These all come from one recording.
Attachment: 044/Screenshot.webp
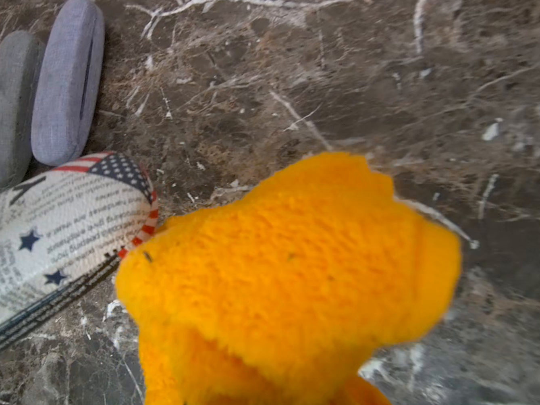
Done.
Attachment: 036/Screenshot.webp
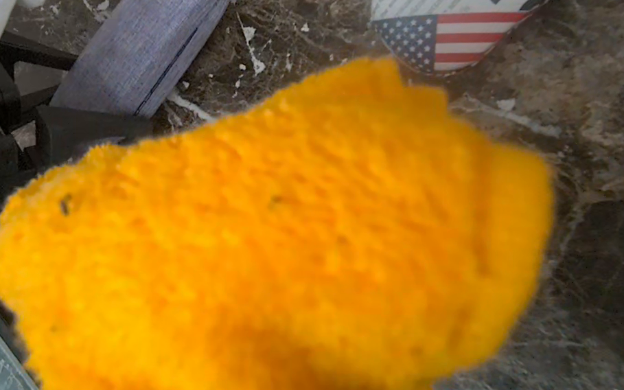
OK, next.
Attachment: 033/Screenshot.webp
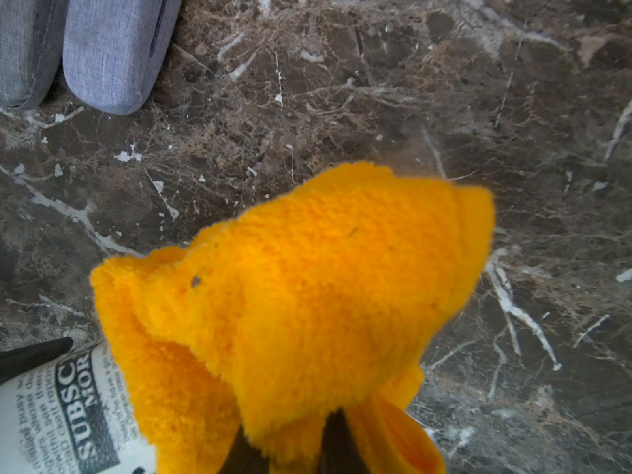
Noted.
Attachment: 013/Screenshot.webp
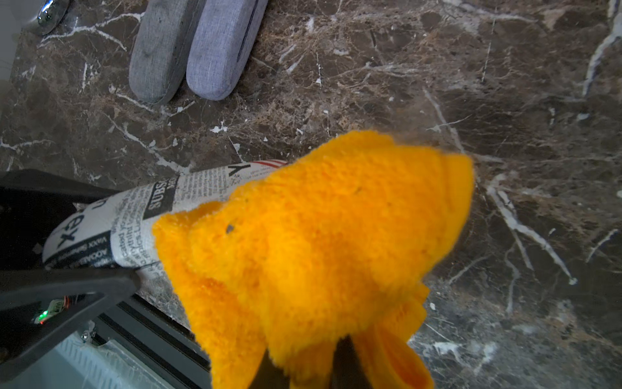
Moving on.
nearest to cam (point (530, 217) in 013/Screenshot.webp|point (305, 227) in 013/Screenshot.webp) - Point (305, 227) in 013/Screenshot.webp.
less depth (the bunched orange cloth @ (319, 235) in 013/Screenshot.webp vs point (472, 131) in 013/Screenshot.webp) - The bunched orange cloth @ (319, 235) in 013/Screenshot.webp.
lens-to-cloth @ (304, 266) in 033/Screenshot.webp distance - 6.4 centimeters.
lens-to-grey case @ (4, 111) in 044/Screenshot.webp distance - 25.4 centimeters.
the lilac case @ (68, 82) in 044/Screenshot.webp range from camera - 23.3 centimeters.
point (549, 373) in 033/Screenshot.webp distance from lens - 19.3 centimeters.
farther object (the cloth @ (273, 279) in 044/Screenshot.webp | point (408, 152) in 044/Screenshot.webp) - Point (408, 152) in 044/Screenshot.webp.
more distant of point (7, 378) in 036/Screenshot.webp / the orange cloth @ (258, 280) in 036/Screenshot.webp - Point (7, 378) in 036/Screenshot.webp.
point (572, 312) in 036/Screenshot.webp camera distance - 23.1 centimeters.
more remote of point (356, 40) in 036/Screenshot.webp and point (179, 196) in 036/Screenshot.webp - Point (356, 40) in 036/Screenshot.webp.
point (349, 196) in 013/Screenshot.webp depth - 6.4 centimeters.
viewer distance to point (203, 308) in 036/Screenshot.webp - 6.4 centimeters.
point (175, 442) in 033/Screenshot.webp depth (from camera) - 8.1 centimeters.
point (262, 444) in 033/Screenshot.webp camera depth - 6.2 centimeters.
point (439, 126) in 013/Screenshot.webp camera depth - 18.6 centimeters.
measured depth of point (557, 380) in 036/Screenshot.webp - 23.0 centimeters.
